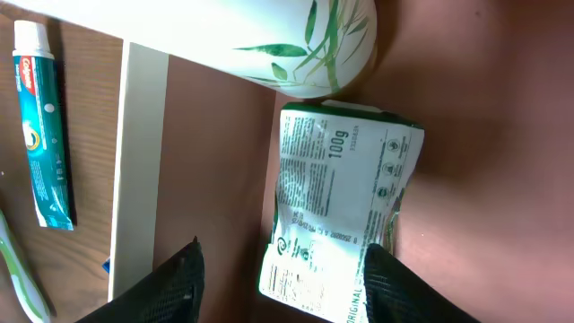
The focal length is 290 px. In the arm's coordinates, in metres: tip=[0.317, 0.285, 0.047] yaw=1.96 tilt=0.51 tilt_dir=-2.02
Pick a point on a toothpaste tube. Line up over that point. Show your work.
Toothpaste tube: pixel (37, 83)
Where the gripper would land: (304, 244)
Error right in the picture ≈ -0.188 m
Error up in the picture ≈ 0.078 m
Picture right, in the arm's axes = (cos(yaw), sin(yaw)) = (cos(1.96), sin(1.96)) = (-0.379, 0.925)
Picture up, in the arm's axes = (-sin(yaw), cos(yaw)) = (-0.925, -0.379)
Move = error right · picture right + error up · picture up = -0.188 · (-0.379, 0.925) + 0.078 · (-0.925, -0.379) = (-0.001, -0.203) m
Target = tip + move = (0.317, 0.285) + (-0.001, -0.203) = (0.316, 0.082) m
Length of the move = √((-0.001)² + (-0.203)²) = 0.203 m
Lined up before the move (within 0.02 m)? 0.203 ≥ 0.02, so no
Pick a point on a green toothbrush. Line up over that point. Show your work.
Green toothbrush: pixel (30, 299)
Where the gripper would land: (304, 244)
Error right in the picture ≈ -0.235 m
Error up in the picture ≈ -0.084 m
Picture right, in the arm's axes = (cos(yaw), sin(yaw)) = (cos(1.96), sin(1.96)) = (-0.379, 0.925)
Picture up, in the arm's axes = (-sin(yaw), cos(yaw)) = (-0.925, -0.379)
Move = error right · picture right + error up · picture up = -0.235 · (-0.379, 0.925) + (-0.084) · (-0.925, -0.379) = (0.167, -0.186) m
Target = tip + move = (0.317, 0.285) + (0.167, -0.186) = (0.484, 0.099) m
Length of the move = √(0.167² + (-0.186)²) = 0.250 m
Lined up before the move (within 0.02 m)? 0.250 ≥ 0.02, so no
